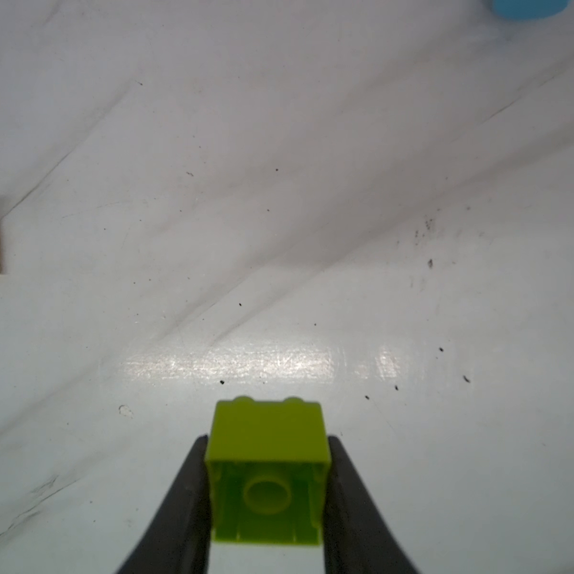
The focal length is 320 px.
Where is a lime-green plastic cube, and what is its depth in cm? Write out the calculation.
Pixel: (267, 451)
Edge pixels: (207, 468), (327, 472)
Span in pixels = sqrt((327 - 207)^2 + (472 - 468)^2) = 120 px
Physical span: about 3.0 cm
Distance = focal length * physical span / span in pixels = 320 * 3.0 / 120 = 8.0 cm
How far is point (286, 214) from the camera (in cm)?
16.6
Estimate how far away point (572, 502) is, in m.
0.183
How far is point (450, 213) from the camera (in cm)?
15.7
